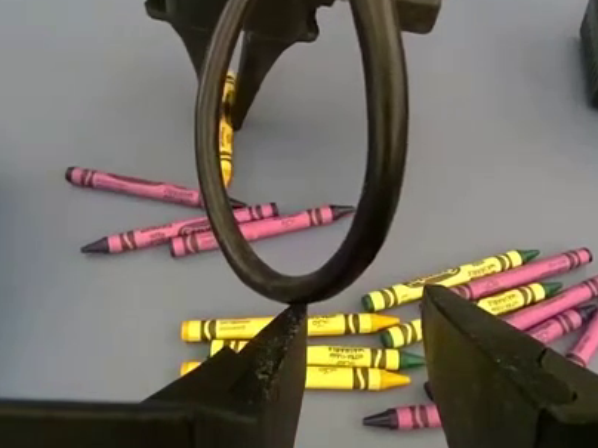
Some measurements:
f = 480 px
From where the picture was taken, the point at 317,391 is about 19 cm away.
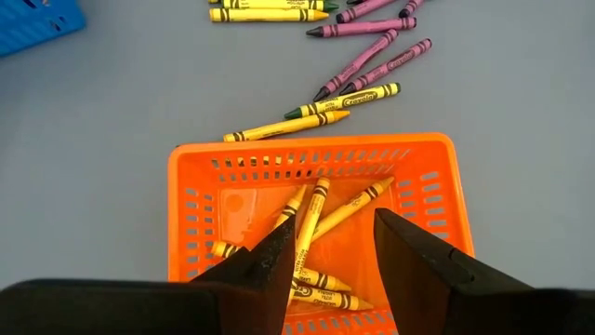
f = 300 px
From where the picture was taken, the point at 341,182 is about 21 cm away.
